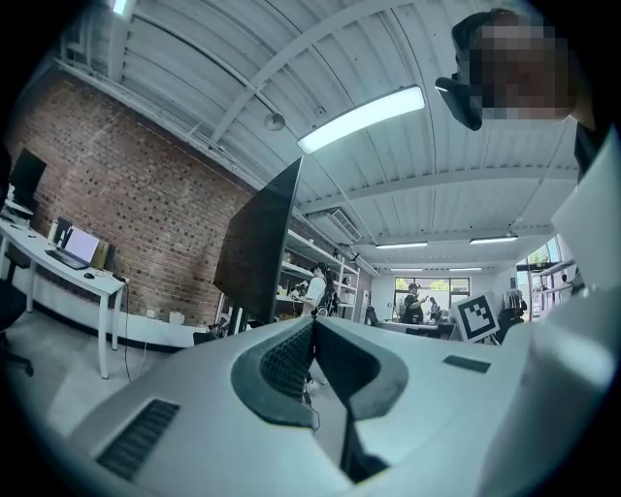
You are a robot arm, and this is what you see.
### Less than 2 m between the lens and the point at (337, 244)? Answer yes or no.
no

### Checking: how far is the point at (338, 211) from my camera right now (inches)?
about 102.9 in

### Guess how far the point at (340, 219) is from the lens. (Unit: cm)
about 277.9 cm

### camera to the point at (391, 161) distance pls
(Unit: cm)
about 162.7 cm

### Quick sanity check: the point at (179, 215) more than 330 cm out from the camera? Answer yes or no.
no

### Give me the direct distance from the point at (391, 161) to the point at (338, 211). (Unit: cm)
about 122.9 cm

